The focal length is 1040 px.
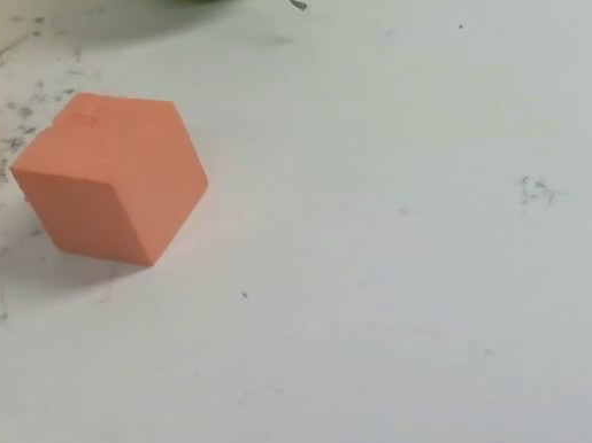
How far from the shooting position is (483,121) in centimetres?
33.5

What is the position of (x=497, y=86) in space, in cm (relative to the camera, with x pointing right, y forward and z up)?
(6.7, 34.6, 4.6)

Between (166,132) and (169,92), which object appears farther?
(169,92)

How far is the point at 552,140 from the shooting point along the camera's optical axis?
32.1cm

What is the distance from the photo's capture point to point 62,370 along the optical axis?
1.010 feet

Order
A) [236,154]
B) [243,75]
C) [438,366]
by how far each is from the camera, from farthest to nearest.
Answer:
[243,75]
[236,154]
[438,366]

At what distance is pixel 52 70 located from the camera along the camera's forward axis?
0.416 meters

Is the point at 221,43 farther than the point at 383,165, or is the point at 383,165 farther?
the point at 221,43

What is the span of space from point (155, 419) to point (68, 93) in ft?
0.522

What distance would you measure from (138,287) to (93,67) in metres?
0.122

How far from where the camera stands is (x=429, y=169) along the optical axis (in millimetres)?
326

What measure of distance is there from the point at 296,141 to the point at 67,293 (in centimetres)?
8.5

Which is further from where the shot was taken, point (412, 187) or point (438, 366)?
point (412, 187)

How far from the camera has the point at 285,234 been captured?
1.058 ft

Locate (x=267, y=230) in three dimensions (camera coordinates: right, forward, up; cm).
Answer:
(-0.9, 32.5, -0.3)

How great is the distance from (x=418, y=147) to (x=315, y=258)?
5.3 cm

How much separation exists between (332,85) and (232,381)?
12.4 cm

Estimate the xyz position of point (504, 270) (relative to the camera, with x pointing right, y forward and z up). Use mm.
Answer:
(58, 291, -14)

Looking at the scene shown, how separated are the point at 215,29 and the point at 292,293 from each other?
0.144 meters

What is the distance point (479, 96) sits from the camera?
1.129 ft

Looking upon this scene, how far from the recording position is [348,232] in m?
0.317

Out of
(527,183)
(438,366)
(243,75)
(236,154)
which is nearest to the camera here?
(438,366)

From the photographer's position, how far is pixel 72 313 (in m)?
0.322
